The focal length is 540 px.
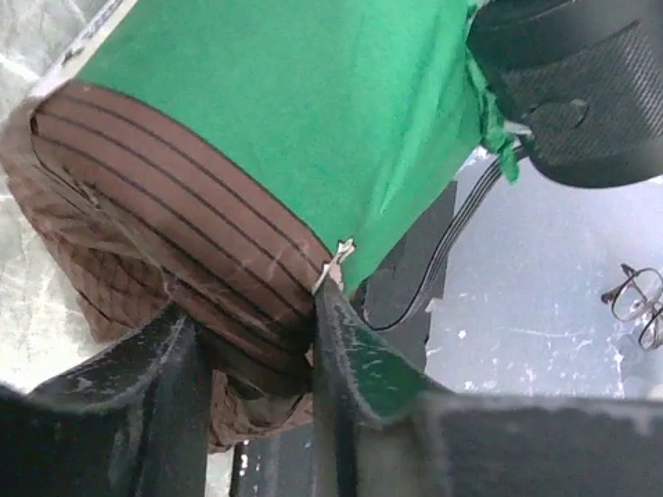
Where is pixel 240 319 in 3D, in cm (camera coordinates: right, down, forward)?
(-1.9, 1.4, 11.2)

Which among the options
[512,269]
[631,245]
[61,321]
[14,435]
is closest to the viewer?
[14,435]

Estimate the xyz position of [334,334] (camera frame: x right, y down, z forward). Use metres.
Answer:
(0.000, 0.016, 0.103)

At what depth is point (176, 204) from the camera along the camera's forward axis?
10.2 centimetres

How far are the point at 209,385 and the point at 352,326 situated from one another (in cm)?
4.2

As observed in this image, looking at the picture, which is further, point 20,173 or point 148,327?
point 20,173

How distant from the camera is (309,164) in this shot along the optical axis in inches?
4.58

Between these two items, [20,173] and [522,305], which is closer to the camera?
[20,173]

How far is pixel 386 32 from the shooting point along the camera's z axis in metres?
0.12

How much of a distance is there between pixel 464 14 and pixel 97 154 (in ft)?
0.33

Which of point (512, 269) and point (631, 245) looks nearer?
point (512, 269)

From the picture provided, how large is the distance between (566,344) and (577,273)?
0.172ft

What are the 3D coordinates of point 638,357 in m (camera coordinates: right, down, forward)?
(0.272, 0.097, 0.505)

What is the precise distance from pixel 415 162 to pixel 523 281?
0.25 metres

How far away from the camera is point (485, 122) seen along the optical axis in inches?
6.45

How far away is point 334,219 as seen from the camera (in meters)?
0.12

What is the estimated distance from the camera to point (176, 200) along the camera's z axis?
0.10 meters

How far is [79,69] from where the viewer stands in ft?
0.35

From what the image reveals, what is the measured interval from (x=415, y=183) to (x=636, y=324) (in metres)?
0.43

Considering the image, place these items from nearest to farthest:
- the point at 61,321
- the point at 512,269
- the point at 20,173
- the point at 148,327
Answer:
the point at 148,327, the point at 20,173, the point at 61,321, the point at 512,269

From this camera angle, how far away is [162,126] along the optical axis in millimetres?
104

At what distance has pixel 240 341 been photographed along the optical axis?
0.12 m

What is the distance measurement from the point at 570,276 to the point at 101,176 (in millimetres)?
375
